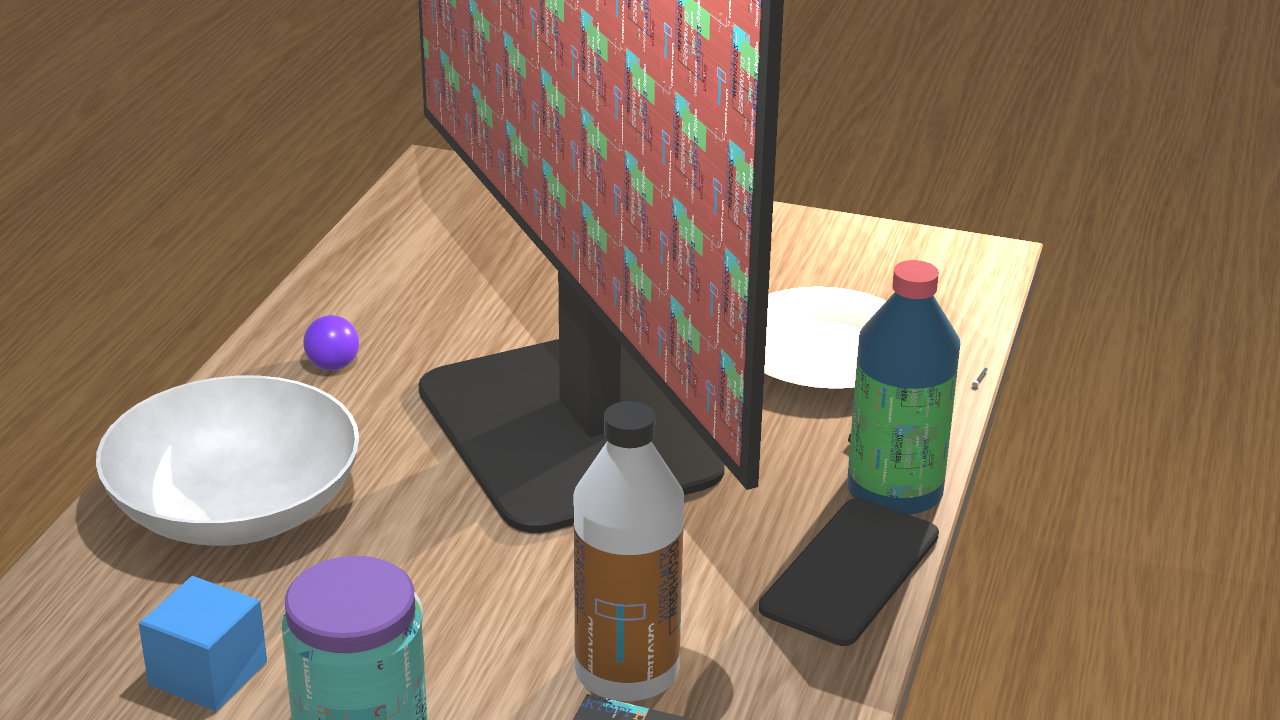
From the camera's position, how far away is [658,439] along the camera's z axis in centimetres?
146.9

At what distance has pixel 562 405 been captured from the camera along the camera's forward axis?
1505 mm

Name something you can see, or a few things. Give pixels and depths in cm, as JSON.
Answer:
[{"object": "ball", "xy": [331, 342], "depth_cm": 153.4}, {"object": "bowl", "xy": [228, 458], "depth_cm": 145.0}]

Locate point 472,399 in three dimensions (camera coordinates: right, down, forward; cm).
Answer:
(-12.6, 3.0, 151.1)

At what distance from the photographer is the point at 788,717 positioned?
48.57 inches

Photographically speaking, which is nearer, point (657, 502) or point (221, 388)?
point (657, 502)

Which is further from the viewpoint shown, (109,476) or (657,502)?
(109,476)

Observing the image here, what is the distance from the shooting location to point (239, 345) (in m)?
1.591

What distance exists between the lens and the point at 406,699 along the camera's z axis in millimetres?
1174

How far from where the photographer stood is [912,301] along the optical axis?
134.3cm

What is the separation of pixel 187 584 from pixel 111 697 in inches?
3.25

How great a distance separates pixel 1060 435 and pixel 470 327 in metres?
1.740

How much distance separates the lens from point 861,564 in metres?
1.349

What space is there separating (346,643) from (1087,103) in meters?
3.329

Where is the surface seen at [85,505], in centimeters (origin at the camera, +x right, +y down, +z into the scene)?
(-38.9, 10.2, 140.9)

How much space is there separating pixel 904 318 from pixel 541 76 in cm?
29.6

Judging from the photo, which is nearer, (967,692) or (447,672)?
(447,672)

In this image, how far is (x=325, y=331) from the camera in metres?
1.535
